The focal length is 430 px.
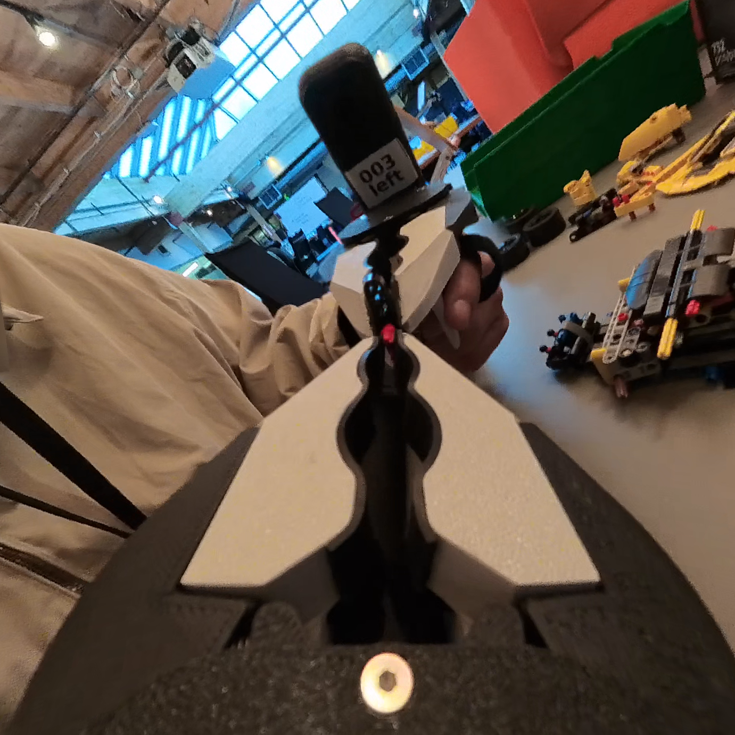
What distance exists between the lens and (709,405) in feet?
0.609

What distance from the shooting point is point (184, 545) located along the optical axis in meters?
0.070

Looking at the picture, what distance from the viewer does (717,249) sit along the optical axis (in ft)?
0.663

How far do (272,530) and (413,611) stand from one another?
0.158 m

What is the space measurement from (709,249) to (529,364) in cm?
13.1

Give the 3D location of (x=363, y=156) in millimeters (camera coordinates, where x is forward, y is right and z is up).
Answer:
(268, -1, 127)

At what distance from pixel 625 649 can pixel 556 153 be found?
24.35 inches

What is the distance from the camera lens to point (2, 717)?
0.216m

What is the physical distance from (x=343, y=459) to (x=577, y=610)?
47 millimetres

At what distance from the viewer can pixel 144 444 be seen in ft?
1.070

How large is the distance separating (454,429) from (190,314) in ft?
1.379

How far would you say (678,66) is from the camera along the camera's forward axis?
0.492 meters

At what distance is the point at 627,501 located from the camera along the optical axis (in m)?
0.177

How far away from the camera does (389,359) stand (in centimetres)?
14.0

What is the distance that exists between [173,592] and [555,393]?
25.2 cm

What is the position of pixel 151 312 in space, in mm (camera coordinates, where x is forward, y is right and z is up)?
(408, -194, 48)

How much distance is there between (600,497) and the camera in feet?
0.243

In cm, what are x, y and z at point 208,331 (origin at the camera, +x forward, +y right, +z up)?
(46.6, -16.4, 3.5)
